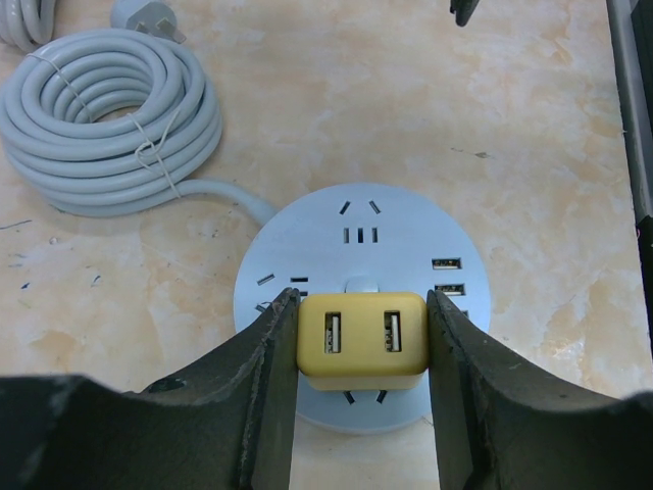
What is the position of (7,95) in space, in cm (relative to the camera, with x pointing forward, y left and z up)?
(22.6, 15.4, 7.3)

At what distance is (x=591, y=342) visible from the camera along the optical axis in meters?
0.198

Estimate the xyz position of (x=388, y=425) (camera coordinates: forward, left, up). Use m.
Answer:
(0.170, -0.024, -0.070)

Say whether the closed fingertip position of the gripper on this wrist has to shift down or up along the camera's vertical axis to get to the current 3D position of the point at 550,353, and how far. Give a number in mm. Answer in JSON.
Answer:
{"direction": "down", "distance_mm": 32}

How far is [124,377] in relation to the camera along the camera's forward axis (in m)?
0.207

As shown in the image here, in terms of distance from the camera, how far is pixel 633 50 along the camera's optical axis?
277 mm

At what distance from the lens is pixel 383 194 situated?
8.07 inches

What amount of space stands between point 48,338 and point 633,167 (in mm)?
323

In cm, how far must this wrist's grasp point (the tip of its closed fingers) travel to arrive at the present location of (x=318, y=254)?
5.0

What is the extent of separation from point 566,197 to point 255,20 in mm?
236

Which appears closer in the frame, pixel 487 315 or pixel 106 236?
pixel 487 315

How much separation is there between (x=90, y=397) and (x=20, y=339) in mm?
217

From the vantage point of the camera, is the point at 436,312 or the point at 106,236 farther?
the point at 106,236

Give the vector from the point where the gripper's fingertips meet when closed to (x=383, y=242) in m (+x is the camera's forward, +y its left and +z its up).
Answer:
(0.045, -0.012, 0.020)

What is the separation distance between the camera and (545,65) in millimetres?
277

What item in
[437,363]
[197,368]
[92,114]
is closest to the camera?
[197,368]

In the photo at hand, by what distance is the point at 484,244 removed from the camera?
22.4cm

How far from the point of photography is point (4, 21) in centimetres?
27.5

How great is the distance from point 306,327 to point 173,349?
0.104 meters

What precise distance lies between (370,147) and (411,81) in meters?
0.060

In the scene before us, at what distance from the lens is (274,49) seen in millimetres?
296

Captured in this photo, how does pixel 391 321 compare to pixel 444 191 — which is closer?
pixel 391 321

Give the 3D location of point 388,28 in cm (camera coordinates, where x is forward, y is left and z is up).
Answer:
(30.0, -4.3, 15.0)

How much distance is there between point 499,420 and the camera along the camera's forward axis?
0.066 meters

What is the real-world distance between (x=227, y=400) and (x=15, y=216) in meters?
0.239

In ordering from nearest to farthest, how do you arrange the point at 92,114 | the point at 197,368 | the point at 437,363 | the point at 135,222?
1. the point at 197,368
2. the point at 437,363
3. the point at 135,222
4. the point at 92,114

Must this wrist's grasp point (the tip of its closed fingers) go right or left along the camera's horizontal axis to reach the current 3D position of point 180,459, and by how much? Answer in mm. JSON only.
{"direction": "left", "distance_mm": 32}
